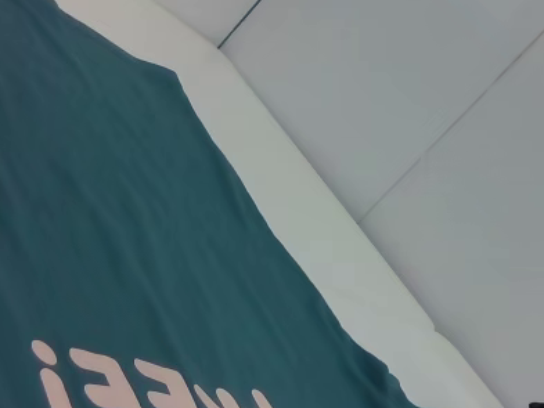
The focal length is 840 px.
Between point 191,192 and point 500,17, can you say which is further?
point 500,17

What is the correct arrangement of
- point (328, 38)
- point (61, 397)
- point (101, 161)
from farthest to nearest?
point (328, 38), point (101, 161), point (61, 397)

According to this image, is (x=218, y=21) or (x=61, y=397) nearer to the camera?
(x=61, y=397)

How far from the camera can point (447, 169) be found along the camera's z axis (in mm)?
1028

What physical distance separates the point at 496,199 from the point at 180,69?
0.397 meters

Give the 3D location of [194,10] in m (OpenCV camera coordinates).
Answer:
(-0.107, -0.271, 1.197)

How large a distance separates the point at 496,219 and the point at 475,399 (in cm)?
23.3

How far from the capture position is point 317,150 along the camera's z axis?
1.142m

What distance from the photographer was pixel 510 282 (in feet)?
3.117

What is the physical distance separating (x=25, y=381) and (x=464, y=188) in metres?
0.755

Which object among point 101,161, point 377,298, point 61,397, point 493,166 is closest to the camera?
point 61,397

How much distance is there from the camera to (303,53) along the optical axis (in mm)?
1186

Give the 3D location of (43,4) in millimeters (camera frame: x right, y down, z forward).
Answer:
(-192, -169, 737)

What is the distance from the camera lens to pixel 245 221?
27.69 inches

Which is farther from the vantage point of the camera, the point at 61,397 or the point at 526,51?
the point at 526,51

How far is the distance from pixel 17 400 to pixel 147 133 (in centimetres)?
38.9

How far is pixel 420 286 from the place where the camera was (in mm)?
1008

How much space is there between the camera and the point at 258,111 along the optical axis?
1135mm

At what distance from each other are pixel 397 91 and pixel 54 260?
737 mm

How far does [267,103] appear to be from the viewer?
120.2 cm

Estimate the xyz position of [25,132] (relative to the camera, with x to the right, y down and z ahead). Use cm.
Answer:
(-14.7, -4.3, 51.9)

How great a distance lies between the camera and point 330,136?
3.725 feet

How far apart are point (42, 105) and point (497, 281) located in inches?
22.99
